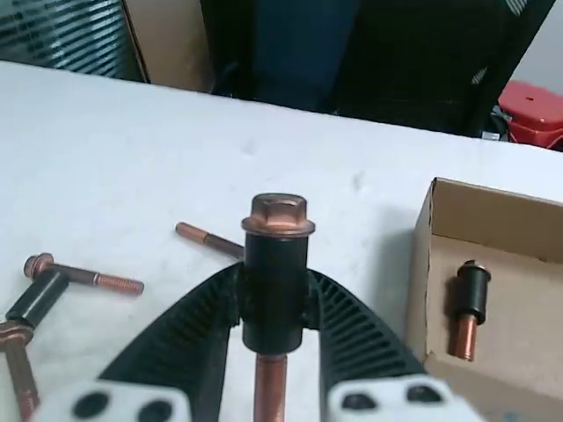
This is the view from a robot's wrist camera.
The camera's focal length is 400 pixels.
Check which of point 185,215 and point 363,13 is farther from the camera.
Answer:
point 363,13
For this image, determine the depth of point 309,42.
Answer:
about 43.7cm
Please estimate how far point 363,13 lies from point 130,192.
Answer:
about 36.1cm
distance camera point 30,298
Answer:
about 22.4cm
